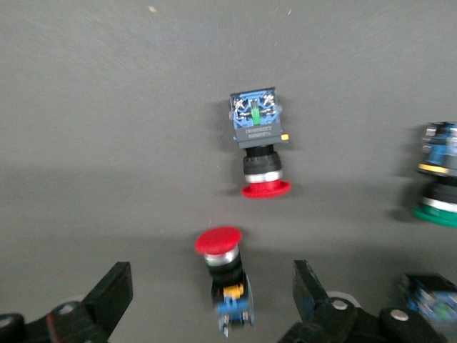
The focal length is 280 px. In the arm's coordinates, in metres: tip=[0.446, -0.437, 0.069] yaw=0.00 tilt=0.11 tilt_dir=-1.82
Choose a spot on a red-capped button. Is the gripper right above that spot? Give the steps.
Red-capped button: at (218, 241)
Going straight down, the gripper lands at: (219, 238)
Gap right in the picture ~ -0.001 m
Gap up in the picture ~ -0.003 m
Picture right, in the arm's axes = (cos(yaw), sin(yaw)) = (cos(0.00), sin(0.00)) = (1.000, 0.000)
Picture up, in the arm's axes = (-sin(yaw), cos(yaw)) = (0.000, 1.000)
Move = gap right * picture right + gap up * picture up = -0.001 * (1.000, 0.000) + (-0.003) * (0.000, 1.000) = (-0.001, -0.003) m
Target = tip + move = (0.446, -0.437) + (-0.001, -0.003) = (0.445, -0.440) m
Length of the move = sqrt((-0.001)**2 + (-0.003)**2) = 0.003 m
Lined up (within 0.02 m)? 0.003 < 0.02, so yes
